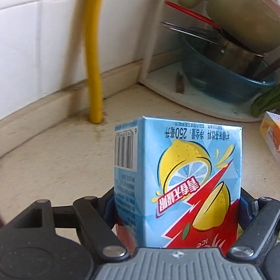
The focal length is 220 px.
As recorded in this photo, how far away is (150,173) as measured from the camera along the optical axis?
0.287ft

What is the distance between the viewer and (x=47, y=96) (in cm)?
26.8

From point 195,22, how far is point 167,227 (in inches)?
14.79

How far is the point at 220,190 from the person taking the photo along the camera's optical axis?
10.0cm

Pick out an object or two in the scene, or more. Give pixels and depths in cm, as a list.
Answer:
- beige worktop [59,161]: 25.5 cm
- blue lemon-tea carton [184,182]: 9.3 cm
- yellow pipe [94,50]: 24.7 cm

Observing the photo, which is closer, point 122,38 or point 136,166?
point 136,166

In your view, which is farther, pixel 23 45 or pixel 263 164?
pixel 263 164

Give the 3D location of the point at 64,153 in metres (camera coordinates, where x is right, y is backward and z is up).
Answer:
(-0.096, -0.264, -0.017)

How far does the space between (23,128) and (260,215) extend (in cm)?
26.5

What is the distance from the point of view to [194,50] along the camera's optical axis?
1.124ft

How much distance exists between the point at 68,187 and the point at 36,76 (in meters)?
0.134

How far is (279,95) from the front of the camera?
34.8 cm

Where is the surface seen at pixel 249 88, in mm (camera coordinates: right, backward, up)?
(191, -344, 92)

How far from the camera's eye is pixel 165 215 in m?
0.090

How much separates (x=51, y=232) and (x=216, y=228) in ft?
0.254

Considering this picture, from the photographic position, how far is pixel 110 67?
33.2 centimetres

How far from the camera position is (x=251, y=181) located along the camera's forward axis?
0.959 feet

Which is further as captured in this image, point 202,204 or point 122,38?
point 122,38
